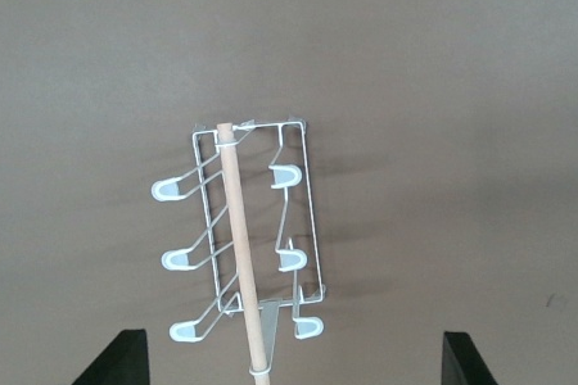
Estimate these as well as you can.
the holder at (243, 252) left-right offset from the jaws = left 6.4cm
the holder at (243, 252) axial distance ahead of gripper = 27.6cm
